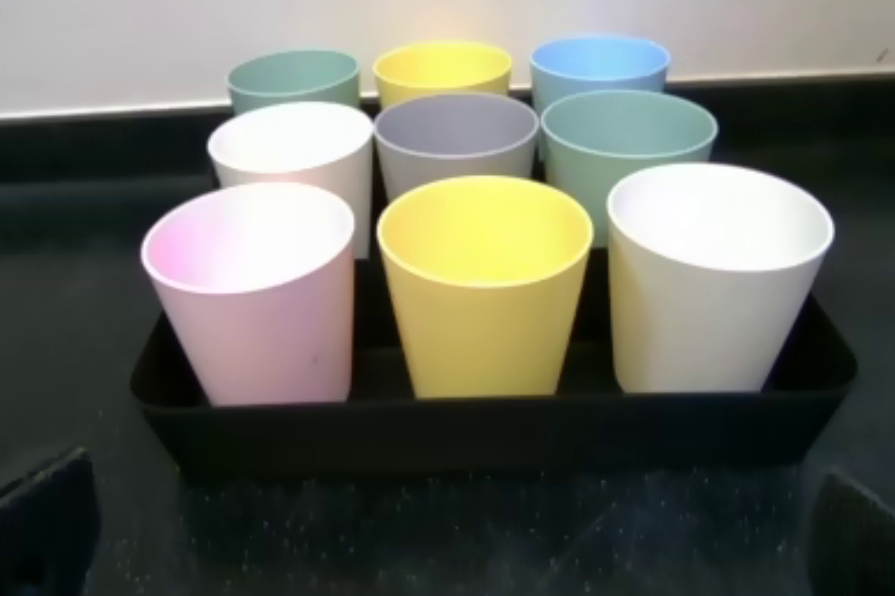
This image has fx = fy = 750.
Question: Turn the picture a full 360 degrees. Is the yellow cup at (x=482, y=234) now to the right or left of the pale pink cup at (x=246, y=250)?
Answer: Right

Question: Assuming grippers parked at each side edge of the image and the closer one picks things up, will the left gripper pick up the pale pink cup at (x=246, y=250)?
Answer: Yes

